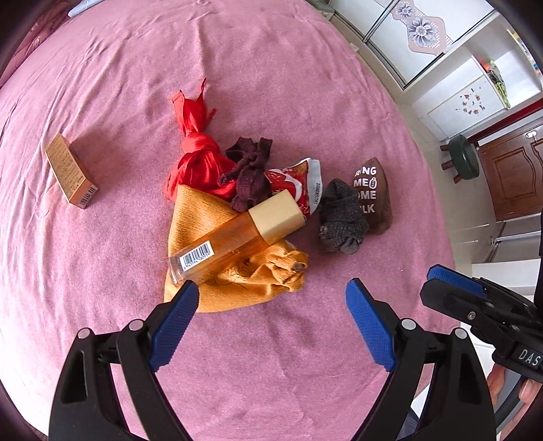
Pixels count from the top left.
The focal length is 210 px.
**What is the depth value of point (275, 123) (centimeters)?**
24 centimeters

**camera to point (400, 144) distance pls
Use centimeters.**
30 centimeters

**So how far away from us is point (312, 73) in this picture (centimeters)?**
27 centimeters

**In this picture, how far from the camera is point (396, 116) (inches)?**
12 inches

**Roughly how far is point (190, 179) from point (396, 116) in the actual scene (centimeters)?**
39 centimeters

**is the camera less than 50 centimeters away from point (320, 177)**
yep

